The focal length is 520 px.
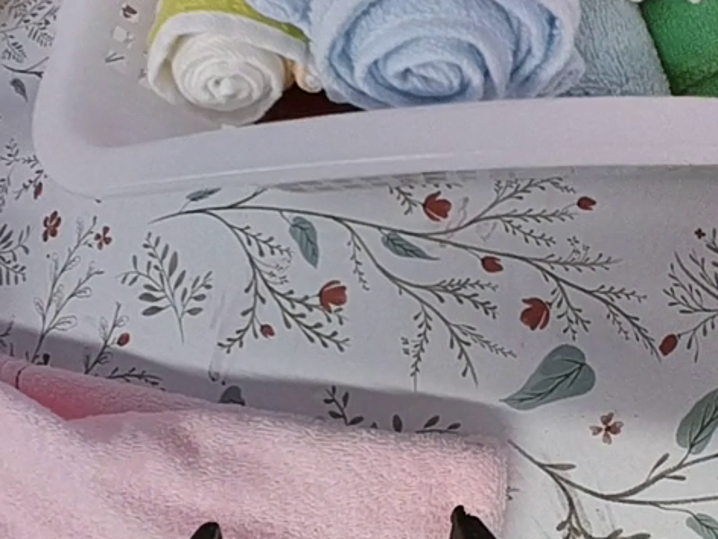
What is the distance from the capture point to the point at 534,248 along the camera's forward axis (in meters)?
0.186

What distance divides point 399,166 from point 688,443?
0.493 ft

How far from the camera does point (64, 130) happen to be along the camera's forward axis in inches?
4.78

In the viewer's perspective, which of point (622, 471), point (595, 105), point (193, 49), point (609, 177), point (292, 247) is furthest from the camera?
point (292, 247)

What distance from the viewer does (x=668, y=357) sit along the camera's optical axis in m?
0.164

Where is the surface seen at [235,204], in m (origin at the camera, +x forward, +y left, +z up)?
(0.225, 0.055, 0.029)

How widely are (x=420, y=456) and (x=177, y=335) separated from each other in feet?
0.386

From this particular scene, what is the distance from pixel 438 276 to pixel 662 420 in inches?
3.95

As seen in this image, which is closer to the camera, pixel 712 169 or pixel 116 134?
pixel 116 134

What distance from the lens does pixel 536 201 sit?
19.1cm

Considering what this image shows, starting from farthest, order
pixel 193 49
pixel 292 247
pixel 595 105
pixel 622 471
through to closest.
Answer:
pixel 292 247, pixel 622 471, pixel 193 49, pixel 595 105

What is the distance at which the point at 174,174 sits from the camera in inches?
4.19

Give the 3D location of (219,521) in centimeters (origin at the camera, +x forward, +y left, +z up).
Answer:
(16.7, 4.9, -9.1)

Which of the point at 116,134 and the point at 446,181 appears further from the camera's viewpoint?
the point at 446,181

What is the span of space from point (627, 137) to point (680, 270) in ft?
0.378

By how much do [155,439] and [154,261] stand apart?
0.295 feet

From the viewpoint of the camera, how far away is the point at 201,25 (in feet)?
0.400

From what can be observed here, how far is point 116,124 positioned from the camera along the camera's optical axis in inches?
5.23

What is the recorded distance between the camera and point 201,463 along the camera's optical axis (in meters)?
0.169

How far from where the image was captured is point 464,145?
0.091 metres

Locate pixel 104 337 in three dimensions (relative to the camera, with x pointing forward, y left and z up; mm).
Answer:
(228, 122, -32)

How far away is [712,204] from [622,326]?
0.208 feet

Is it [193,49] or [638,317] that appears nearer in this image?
[193,49]
